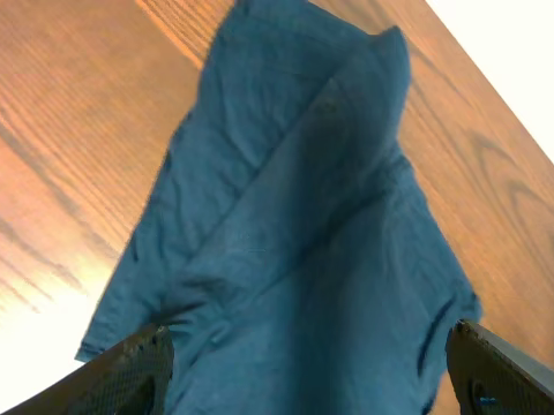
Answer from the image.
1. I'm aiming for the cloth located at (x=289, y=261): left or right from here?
Left.
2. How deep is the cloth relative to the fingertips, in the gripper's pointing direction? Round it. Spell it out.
Nine inches.
